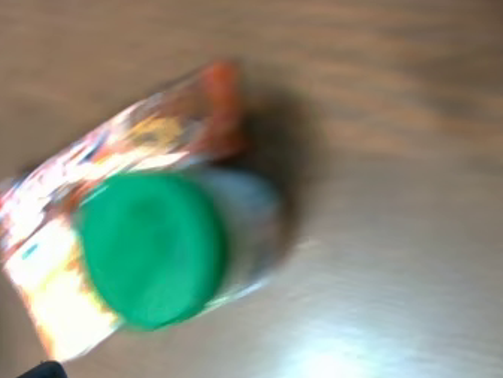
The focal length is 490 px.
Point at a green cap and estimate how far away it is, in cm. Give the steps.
Position in the image: (154, 242)
Edge pixels: (143, 172), (166, 324)
Size in pixels = sqrt((166 - 143)^2 + (324 - 172)^2) = 154 px
Real size: about 6.2 cm
Depth = focal length * real size / size in pixels = 490 * 6.2 / 154 = 19.7 cm
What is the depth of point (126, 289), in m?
0.197
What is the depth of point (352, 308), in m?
0.252
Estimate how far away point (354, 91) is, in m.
0.246
